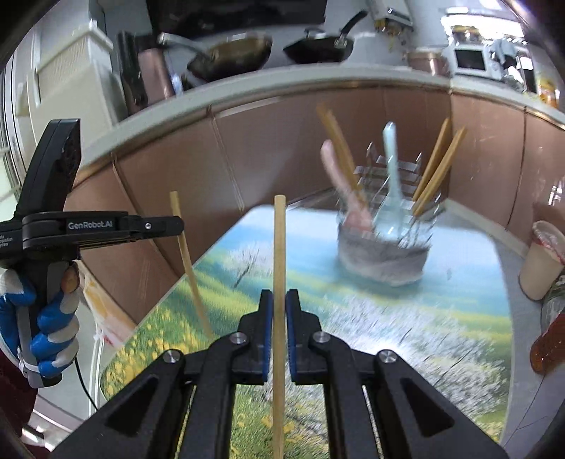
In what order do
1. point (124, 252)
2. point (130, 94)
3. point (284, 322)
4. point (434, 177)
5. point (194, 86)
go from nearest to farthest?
point (284, 322), point (434, 177), point (130, 94), point (124, 252), point (194, 86)

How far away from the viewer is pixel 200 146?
457 millimetres

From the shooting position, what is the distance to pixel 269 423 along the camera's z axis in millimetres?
175

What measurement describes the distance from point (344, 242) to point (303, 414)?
238 millimetres

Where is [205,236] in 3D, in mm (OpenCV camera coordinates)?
(-204, -5, 571)

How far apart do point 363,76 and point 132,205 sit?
0.753 m

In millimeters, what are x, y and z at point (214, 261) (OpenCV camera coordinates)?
(-135, 48, 436)

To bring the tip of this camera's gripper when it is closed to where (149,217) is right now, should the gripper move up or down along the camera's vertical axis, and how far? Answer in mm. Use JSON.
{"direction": "up", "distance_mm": 54}

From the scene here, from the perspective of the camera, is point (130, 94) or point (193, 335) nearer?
point (193, 335)

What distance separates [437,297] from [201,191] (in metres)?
0.540

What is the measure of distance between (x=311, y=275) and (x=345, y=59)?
909mm

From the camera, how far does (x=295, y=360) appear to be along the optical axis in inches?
2.79

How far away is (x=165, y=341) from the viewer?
0.292 metres

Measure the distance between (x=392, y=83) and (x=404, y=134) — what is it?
0.211 metres

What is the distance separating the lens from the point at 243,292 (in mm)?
353

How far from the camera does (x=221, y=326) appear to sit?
0.303m

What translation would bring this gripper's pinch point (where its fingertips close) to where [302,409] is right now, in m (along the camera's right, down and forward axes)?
(0.024, 0.154, 0.054)

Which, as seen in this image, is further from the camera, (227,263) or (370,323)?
(227,263)

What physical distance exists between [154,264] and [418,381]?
64.3 centimetres

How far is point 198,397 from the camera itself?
0.154 ft

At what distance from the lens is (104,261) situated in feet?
1.546

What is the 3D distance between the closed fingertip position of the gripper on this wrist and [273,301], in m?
0.008

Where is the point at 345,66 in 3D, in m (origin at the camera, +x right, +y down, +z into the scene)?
(0.190, -0.496, 0.460)

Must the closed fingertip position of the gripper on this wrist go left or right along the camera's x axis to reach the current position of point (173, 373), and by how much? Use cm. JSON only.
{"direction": "left", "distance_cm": 3.7}

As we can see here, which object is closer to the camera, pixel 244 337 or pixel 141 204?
pixel 244 337

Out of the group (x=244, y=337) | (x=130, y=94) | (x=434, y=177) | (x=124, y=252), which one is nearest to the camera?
(x=244, y=337)

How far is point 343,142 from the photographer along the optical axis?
0.901 feet
